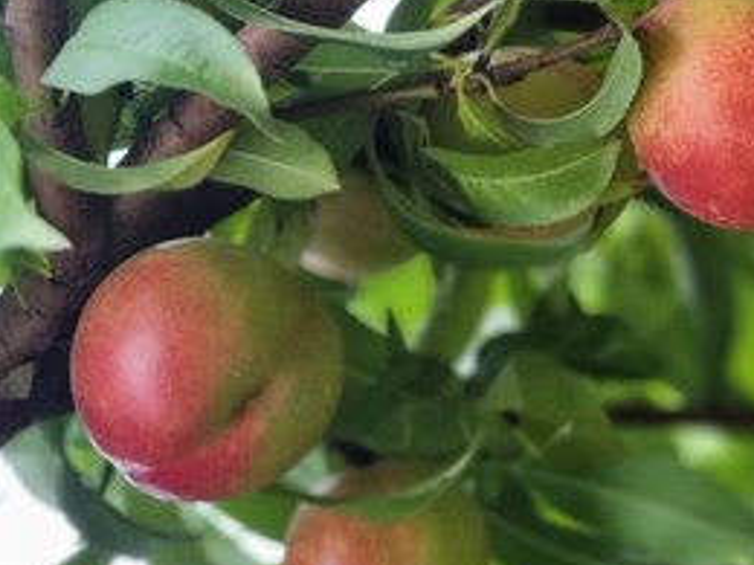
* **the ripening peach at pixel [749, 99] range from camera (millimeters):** 683
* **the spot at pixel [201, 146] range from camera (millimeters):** 698
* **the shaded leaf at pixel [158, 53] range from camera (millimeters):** 651
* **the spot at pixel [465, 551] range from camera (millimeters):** 832
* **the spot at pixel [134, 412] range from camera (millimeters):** 709
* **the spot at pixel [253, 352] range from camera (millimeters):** 722
